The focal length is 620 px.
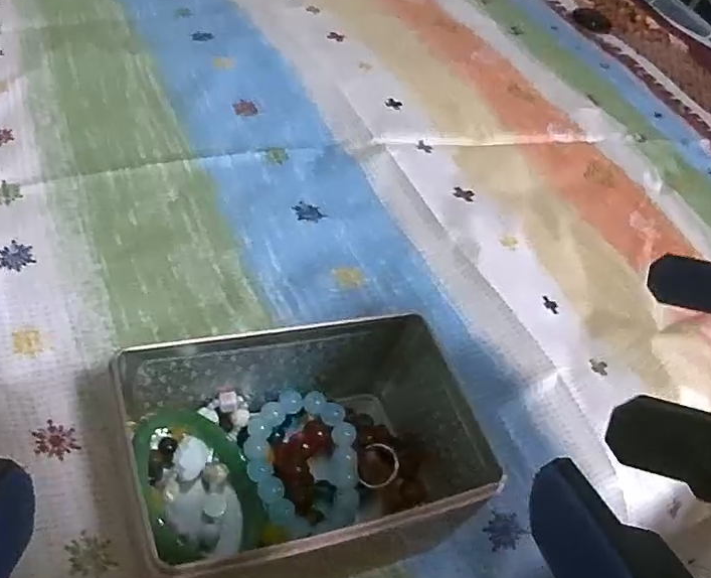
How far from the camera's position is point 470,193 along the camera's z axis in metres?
0.489

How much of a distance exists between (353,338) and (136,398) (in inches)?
3.94

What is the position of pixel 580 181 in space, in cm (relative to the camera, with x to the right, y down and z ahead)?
(22.0, -10.3, 56.6)

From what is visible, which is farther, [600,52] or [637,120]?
[600,52]

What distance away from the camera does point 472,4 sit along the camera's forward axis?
819 mm

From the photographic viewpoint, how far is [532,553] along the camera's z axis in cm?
29.0

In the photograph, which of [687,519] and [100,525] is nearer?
[100,525]

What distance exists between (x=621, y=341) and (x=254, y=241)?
10.61 inches

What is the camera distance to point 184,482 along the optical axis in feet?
0.846

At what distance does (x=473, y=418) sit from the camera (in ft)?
0.844

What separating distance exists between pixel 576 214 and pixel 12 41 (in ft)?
1.690

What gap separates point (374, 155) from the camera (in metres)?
0.476

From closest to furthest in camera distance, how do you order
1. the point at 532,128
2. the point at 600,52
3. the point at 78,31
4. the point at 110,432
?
the point at 110,432
the point at 78,31
the point at 532,128
the point at 600,52

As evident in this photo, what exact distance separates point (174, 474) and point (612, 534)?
215mm

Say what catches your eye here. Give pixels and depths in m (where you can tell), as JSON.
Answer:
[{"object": "thin metal ring", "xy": [381, 465]}, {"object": "translucent green bangle", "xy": [175, 438]}, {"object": "rectangular silver metal tin", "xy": [447, 383], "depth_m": 0.270}]

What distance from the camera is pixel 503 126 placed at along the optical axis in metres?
0.586

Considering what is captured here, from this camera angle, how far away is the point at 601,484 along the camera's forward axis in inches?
13.00

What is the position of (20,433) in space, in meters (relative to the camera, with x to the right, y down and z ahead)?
(-0.153, 0.067, 0.249)
